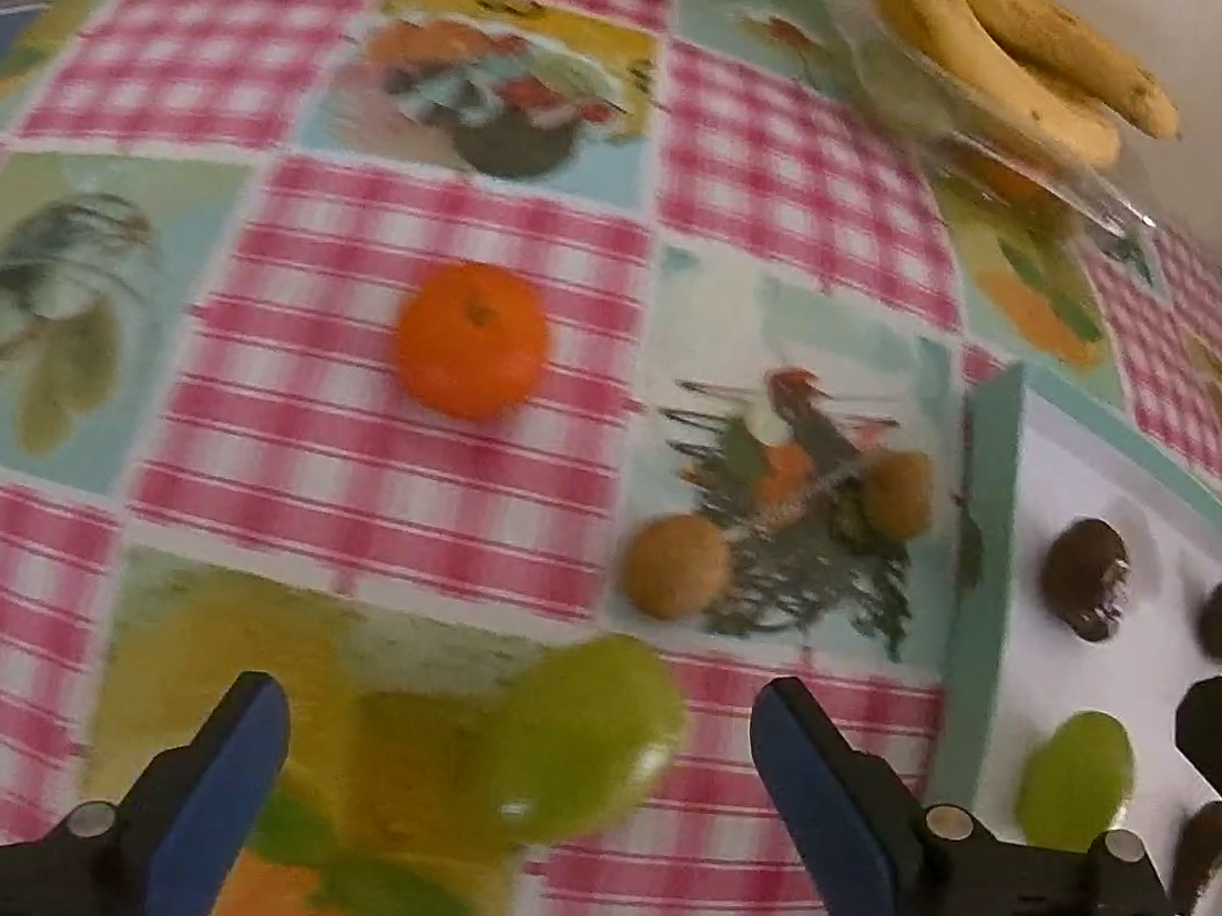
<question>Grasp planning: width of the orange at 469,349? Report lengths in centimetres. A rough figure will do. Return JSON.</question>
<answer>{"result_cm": 4}</answer>
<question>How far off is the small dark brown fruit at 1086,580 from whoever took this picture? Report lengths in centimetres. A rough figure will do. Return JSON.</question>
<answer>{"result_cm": 16}</answer>
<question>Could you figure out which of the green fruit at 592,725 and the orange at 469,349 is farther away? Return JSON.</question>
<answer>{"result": "orange"}</answer>
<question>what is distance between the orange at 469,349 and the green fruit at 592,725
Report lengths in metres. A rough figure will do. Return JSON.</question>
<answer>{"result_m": 0.09}</answer>
